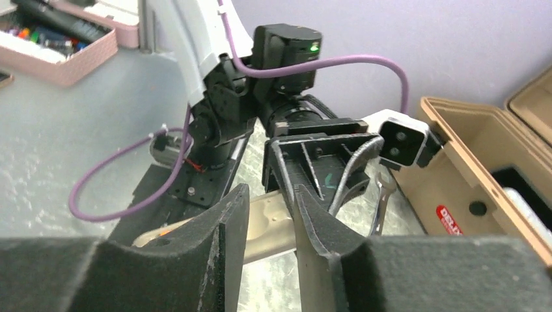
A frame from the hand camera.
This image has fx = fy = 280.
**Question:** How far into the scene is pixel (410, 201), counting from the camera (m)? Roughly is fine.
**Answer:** 0.58 meters from the camera.

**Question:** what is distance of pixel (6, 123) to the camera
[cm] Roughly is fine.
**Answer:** Its depth is about 44 centimeters.

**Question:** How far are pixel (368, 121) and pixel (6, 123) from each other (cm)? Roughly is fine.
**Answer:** Just about 54 centimeters.

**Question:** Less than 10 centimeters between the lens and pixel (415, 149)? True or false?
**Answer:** false

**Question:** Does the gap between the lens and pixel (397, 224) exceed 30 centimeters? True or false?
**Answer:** true

